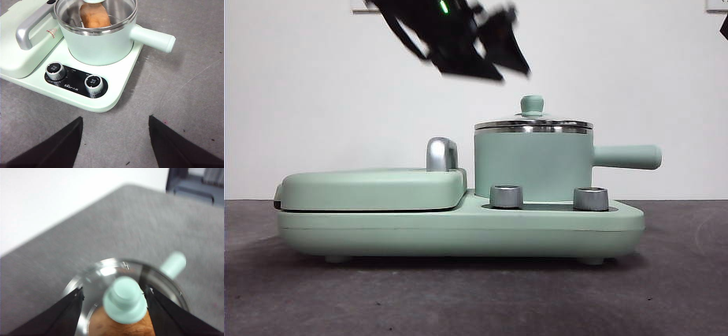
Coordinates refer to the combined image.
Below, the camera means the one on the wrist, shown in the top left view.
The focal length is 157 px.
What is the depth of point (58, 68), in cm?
30.8
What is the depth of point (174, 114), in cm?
32.8
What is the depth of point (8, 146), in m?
0.30
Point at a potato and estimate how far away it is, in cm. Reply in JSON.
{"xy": [95, 15], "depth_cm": 30.0}
